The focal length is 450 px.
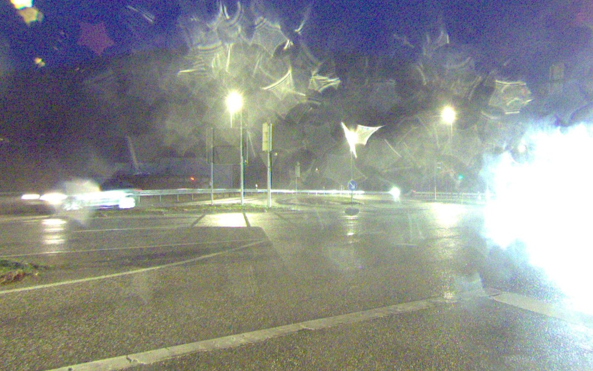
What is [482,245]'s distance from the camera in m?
9.35

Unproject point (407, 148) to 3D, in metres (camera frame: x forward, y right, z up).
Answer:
(35.28, 8.64, 2.76)

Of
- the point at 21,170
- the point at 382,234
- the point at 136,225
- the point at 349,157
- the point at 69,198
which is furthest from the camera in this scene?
the point at 349,157

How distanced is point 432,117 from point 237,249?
29.3m

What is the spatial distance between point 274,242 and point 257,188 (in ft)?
136

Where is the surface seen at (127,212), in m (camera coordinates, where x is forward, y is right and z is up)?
(14.94, -5.60, -0.87)

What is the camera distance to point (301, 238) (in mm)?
9804

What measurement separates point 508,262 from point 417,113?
1132 inches

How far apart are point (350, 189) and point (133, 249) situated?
18276mm

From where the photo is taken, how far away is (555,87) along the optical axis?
2091 cm

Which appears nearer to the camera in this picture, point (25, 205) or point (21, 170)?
point (25, 205)

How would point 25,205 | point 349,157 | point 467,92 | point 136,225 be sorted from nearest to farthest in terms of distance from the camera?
1. point 136,225
2. point 25,205
3. point 349,157
4. point 467,92

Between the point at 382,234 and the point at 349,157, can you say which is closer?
the point at 382,234

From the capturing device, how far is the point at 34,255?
7530 mm

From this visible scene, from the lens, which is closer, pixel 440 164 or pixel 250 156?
pixel 250 156

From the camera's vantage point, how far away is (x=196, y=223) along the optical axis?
12479 millimetres

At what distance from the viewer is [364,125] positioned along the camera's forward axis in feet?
82.4

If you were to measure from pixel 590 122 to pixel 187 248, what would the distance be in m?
17.1

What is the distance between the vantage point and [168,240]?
9170mm

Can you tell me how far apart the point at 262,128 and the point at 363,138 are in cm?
804

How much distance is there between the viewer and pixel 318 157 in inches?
999

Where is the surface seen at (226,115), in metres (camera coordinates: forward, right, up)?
(19.30, -3.01, 2.90)

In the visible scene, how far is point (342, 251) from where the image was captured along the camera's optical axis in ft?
28.3
